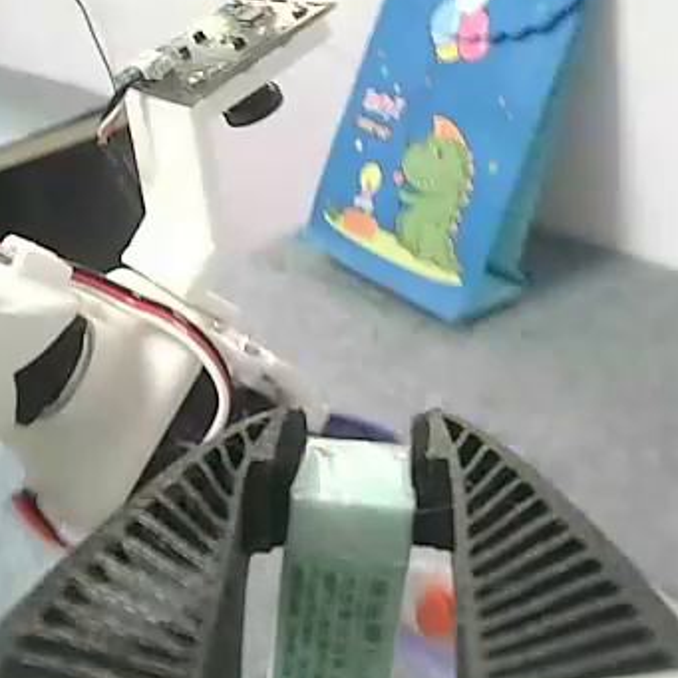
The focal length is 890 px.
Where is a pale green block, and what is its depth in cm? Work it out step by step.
Location: (340, 571)
Edge pixels: (281, 581), (401, 596)
Size in pixels = √((401 - 281)² + (596 - 581)²) = 121 px
Actual size ≈ 1.5 cm
Distance = focal length × actual size / size in pixels = 890 × 1.5 / 121 = 11.0 cm
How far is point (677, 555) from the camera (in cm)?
39.9
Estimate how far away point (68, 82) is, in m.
1.435
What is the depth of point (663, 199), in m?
0.629
